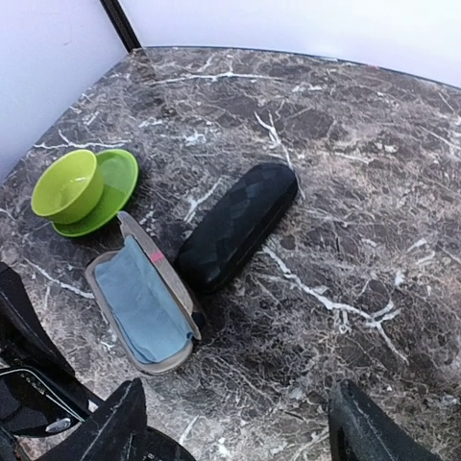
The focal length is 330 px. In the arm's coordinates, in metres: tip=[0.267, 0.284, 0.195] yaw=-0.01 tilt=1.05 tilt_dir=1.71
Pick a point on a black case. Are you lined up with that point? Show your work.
Black case: pixel (246, 215)
Going straight down, the gripper lands at: (290, 413)
Error right in the picture ~ -0.027 m
Error up in the picture ~ 0.176 m
Picture right, in the arm's axes = (cos(yaw), sin(yaw)) = (cos(-0.01), sin(-0.01)) = (1.000, -0.010)
Picture up, in the arm's axes = (-sin(yaw), cos(yaw)) = (0.010, 1.000)
Move = error right * picture right + error up * picture up = -0.027 * (1.000, -0.010) + 0.176 * (0.010, 1.000) = (-0.025, 0.176) m
Target = tip + move = (0.267, 0.284) + (-0.025, 0.176) = (0.242, 0.460) m
Length of the move = sqrt((-0.025)**2 + 0.176**2) = 0.178 m
Lined up (within 0.02 m)? 0.178 >= 0.02, so no
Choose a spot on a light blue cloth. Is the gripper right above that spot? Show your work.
Light blue cloth: pixel (154, 327)
Going straight down, the gripper lands at: (290, 413)
Error right in the picture ~ -0.125 m
Error up in the picture ~ 0.081 m
Picture right, in the arm's axes = (cos(yaw), sin(yaw)) = (cos(-0.01), sin(-0.01)) = (1.000, -0.010)
Picture up, in the arm's axes = (-sin(yaw), cos(yaw)) = (0.010, 1.000)
Move = error right * picture right + error up * picture up = -0.125 * (1.000, -0.010) + 0.081 * (0.010, 1.000) = (-0.124, 0.082) m
Target = tip + move = (0.267, 0.284) + (-0.124, 0.082) = (0.143, 0.366) m
Length of the move = sqrt((-0.124)**2 + 0.082**2) = 0.149 m
Lined up (within 0.02 m)? 0.149 >= 0.02, so no
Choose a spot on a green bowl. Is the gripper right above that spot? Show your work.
Green bowl: pixel (68, 189)
Going straight down, the gripper lands at: (290, 413)
Error right in the picture ~ -0.294 m
Error up in the picture ~ 0.283 m
Picture right, in the arm's axes = (cos(yaw), sin(yaw)) = (cos(-0.01), sin(-0.01)) = (1.000, -0.010)
Picture up, in the arm's axes = (-sin(yaw), cos(yaw)) = (0.010, 1.000)
Move = error right * picture right + error up * picture up = -0.294 * (1.000, -0.010) + 0.283 * (0.010, 1.000) = (-0.291, 0.286) m
Target = tip + move = (0.267, 0.284) + (-0.291, 0.286) = (-0.024, 0.570) m
Length of the move = sqrt((-0.291)**2 + 0.286**2) = 0.408 m
Lined up (within 0.02 m)? 0.408 >= 0.02, so no
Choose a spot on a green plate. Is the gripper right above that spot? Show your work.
Green plate: pixel (117, 163)
Going straight down, the gripper lands at: (290, 413)
Error right in the picture ~ -0.218 m
Error up in the picture ~ 0.319 m
Picture right, in the arm's axes = (cos(yaw), sin(yaw)) = (cos(-0.01), sin(-0.01)) = (1.000, -0.010)
Picture up, in the arm's axes = (-sin(yaw), cos(yaw)) = (0.010, 1.000)
Move = error right * picture right + error up * picture up = -0.218 * (1.000, -0.010) + 0.319 * (0.010, 1.000) = (-0.215, 0.321) m
Target = tip + move = (0.267, 0.284) + (-0.215, 0.321) = (0.052, 0.605) m
Length of the move = sqrt((-0.215)**2 + 0.321**2) = 0.386 m
Lined up (within 0.02 m)? 0.386 >= 0.02, so no
